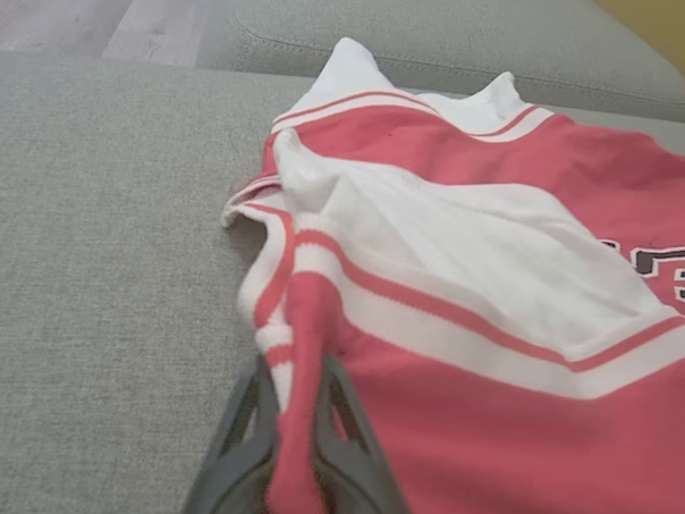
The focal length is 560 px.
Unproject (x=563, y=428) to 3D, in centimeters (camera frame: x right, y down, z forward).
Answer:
(5.7, 4.5, 14.5)

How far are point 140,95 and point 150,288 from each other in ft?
0.555

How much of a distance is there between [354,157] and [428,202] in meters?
0.060

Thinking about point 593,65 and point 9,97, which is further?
point 593,65

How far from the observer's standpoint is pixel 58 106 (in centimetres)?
28.9

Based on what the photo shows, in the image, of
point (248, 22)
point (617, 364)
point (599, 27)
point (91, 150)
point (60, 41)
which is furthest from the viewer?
point (60, 41)

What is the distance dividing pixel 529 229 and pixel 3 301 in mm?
181

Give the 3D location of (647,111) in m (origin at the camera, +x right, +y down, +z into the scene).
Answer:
(0.324, -0.153, 0.639)

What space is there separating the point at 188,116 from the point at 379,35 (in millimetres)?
334

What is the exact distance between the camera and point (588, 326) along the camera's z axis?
18.0cm

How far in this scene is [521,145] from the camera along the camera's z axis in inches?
11.69

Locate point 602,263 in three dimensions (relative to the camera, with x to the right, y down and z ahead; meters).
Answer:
(0.089, 0.003, 0.199)

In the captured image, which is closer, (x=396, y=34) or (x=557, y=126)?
(x=557, y=126)

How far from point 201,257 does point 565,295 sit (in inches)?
4.99

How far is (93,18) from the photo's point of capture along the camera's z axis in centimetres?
144.6

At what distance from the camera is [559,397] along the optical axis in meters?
0.148

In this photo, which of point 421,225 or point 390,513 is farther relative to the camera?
point 421,225

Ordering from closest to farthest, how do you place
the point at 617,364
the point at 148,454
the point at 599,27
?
the point at 148,454
the point at 617,364
the point at 599,27

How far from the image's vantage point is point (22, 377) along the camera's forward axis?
0.497ft

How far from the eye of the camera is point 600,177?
0.963 ft

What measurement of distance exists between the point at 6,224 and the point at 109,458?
11.4 centimetres

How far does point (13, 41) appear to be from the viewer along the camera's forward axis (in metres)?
1.251

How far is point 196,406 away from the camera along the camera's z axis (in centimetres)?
15.5
